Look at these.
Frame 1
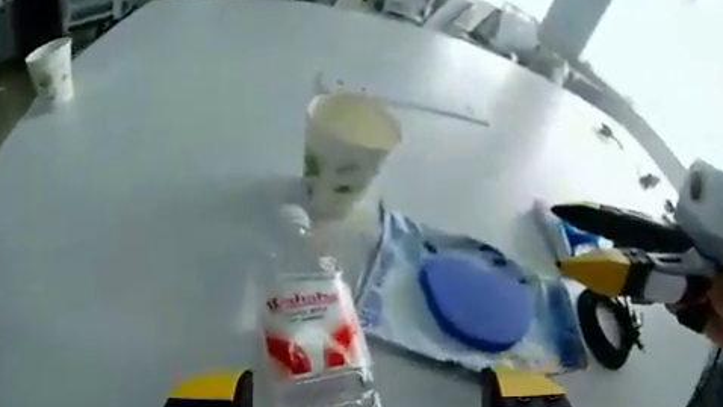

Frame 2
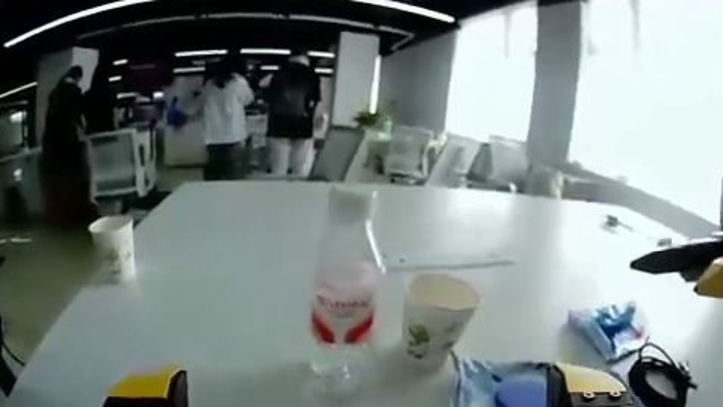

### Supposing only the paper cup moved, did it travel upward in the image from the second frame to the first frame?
yes

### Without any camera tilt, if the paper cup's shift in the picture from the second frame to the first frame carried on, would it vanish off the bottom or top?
top

